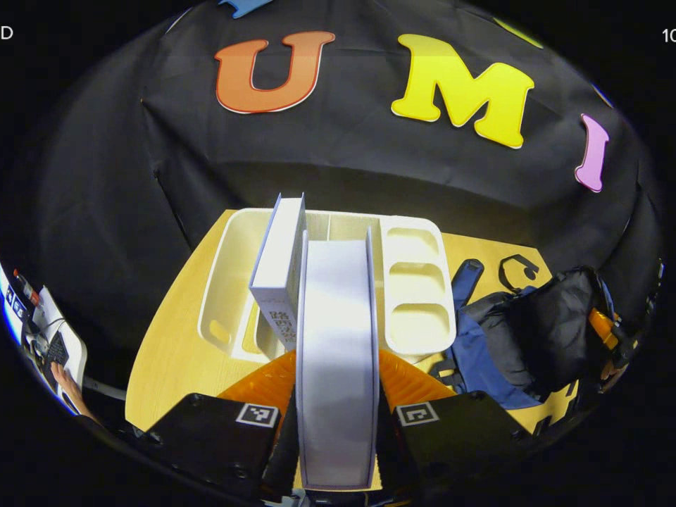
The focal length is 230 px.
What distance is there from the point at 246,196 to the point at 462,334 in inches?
26.90

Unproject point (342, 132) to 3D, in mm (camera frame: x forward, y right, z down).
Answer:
(443, 10, -315)

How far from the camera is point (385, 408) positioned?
6.9 centimetres

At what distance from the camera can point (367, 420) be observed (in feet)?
0.235

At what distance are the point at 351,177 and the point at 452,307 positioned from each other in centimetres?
40.9

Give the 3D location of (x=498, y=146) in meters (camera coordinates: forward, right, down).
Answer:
(0.376, 0.388, -0.299)

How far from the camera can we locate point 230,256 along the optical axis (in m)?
0.347

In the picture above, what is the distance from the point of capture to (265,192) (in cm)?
58.8

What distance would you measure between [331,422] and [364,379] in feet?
0.094

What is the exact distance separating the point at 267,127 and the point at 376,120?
0.852ft

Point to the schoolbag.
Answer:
[523, 338]

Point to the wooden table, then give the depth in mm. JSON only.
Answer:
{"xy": [172, 352], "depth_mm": 324}

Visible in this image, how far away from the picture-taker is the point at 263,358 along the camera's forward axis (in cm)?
32.0

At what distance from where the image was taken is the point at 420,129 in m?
0.407

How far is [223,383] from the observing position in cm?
29.0

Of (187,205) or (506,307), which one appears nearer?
(506,307)

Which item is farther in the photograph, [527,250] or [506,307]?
[527,250]

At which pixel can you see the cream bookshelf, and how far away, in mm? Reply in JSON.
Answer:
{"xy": [415, 282], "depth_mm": 305}

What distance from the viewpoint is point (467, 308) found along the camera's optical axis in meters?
0.381

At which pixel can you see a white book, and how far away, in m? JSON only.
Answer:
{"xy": [336, 352], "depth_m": 0.097}

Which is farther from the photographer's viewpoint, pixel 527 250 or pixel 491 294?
pixel 527 250
